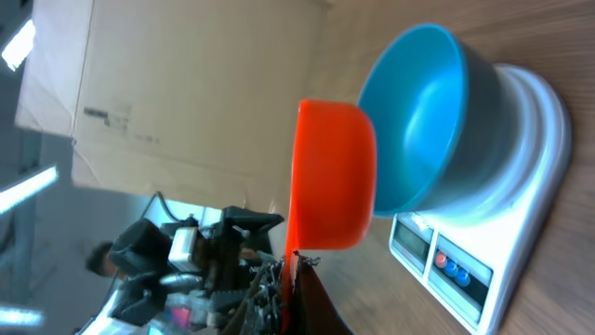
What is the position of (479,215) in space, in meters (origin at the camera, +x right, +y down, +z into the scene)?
(0.148, 0.040, 0.242)

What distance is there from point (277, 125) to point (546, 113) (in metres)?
0.852

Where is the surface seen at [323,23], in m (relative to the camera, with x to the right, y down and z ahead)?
(0.087, -0.443, 0.937)

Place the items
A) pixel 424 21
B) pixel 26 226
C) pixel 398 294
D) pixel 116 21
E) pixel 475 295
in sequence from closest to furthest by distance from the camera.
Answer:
pixel 475 295, pixel 398 294, pixel 424 21, pixel 116 21, pixel 26 226

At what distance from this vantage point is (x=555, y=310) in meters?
0.207

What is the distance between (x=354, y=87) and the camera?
0.639m

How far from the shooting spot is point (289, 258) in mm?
90

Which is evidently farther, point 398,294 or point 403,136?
point 398,294

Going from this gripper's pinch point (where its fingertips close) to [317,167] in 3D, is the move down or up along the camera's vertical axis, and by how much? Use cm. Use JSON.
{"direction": "up", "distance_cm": 3.4}

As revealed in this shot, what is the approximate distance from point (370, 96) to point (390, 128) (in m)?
0.043

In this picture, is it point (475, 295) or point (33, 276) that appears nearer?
point (475, 295)

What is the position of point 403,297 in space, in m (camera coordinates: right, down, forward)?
(0.129, 0.155, 0.356)

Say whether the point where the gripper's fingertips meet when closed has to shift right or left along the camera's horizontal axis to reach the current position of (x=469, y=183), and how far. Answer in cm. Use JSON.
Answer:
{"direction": "right", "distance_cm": 12.4}

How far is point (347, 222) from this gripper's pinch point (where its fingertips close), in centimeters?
2.4

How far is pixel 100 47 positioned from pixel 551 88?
95.8 cm

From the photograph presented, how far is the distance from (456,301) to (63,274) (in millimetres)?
3643

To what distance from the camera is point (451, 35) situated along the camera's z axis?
0.674ft

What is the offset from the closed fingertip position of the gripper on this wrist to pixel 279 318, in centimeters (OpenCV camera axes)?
(-0.3, -0.4, -3.4)

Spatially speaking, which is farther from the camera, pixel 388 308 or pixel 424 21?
pixel 424 21

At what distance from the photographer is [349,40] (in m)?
0.735

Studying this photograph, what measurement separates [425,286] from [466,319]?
0.056 m

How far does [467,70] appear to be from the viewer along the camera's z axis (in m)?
0.186

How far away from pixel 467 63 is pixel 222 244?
1.100 feet

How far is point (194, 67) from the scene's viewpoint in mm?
893

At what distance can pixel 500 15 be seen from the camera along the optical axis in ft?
1.006

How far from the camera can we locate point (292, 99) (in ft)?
3.301

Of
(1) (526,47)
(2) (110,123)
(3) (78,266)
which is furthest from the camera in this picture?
(3) (78,266)
